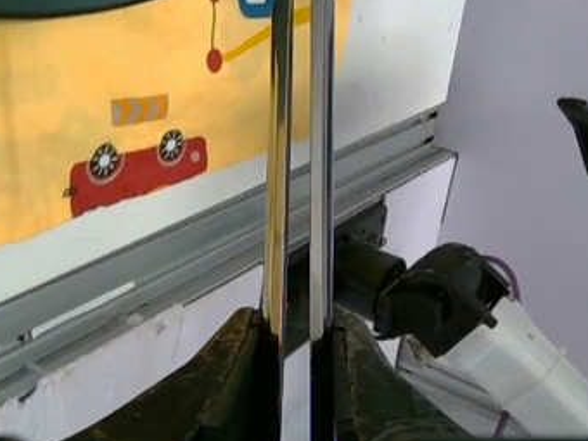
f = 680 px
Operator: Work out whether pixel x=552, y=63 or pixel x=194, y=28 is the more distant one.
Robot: Pixel x=552, y=63
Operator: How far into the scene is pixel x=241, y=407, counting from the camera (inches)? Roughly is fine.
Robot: 4 inches
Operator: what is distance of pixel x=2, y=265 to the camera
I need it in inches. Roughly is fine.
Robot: 12 inches
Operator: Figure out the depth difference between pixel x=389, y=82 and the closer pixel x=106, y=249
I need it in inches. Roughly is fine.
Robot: 9 inches
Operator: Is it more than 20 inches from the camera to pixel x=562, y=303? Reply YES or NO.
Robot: YES
